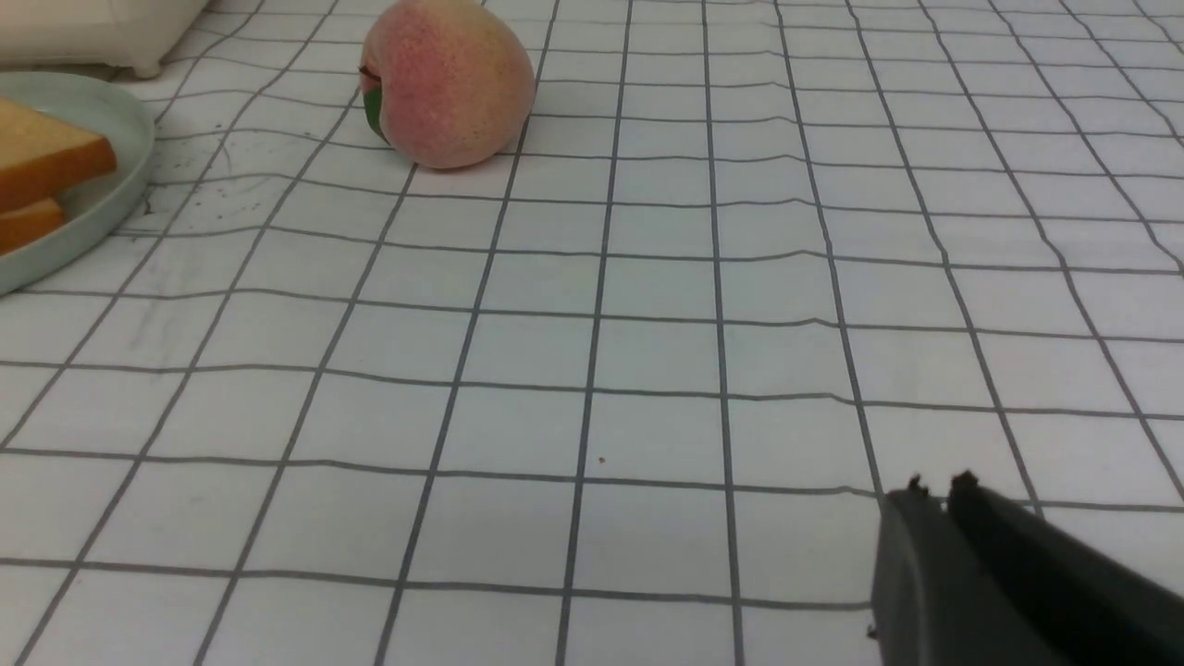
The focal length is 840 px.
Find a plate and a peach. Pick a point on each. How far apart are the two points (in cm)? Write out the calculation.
Plate: at (134, 186), depth ≈ 37.3 cm
Peach: at (449, 88), depth ≈ 36.2 cm
Difference in the image plane ≈ 14.7 cm
Depth difference = 37.3 - 36.2 = 1.1 cm
Straight-line distance = √(difference in the image plane² + depth difference²) = √(14.7² + 1.1²) = 14.7 cm
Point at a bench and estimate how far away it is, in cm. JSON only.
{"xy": [666, 361], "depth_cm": 31.0}
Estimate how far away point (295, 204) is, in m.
0.380
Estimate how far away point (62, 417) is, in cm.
29.0
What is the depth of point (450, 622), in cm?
23.4
